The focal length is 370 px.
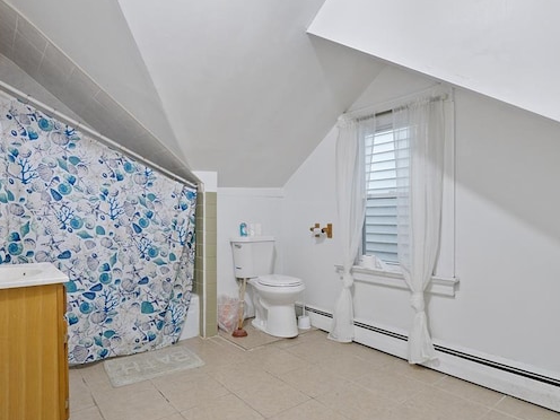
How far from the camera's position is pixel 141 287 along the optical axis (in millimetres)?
2861

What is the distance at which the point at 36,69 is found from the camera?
2.72 metres

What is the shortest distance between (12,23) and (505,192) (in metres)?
3.28

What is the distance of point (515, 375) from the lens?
2.29 m

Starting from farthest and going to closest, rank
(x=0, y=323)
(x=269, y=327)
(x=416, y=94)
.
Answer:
(x=269, y=327)
(x=416, y=94)
(x=0, y=323)

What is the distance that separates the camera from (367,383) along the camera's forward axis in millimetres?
2426

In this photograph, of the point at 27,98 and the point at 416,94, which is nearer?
the point at 27,98

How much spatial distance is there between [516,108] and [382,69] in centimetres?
151

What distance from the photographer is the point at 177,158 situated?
3094 mm

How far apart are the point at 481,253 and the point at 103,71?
277 centimetres

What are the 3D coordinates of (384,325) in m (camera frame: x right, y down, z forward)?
(0.83, 0.93, 2.99)

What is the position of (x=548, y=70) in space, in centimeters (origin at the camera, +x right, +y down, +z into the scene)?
(111, -58, 160)

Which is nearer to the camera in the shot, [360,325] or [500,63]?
[500,63]

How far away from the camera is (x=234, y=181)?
3.53 m

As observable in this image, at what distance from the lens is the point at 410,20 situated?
79.1 inches

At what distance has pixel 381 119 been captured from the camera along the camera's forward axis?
306 cm

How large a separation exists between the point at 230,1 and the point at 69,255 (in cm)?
196

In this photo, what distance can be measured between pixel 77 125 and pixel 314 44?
1.76 m

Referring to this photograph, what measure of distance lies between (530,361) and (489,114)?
1525 mm

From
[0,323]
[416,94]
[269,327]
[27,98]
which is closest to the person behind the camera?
[0,323]

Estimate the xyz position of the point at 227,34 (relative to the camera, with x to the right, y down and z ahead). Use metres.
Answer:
(-0.33, -1.09, 2.31)

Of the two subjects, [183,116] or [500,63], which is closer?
[500,63]

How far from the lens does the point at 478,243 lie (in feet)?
8.15
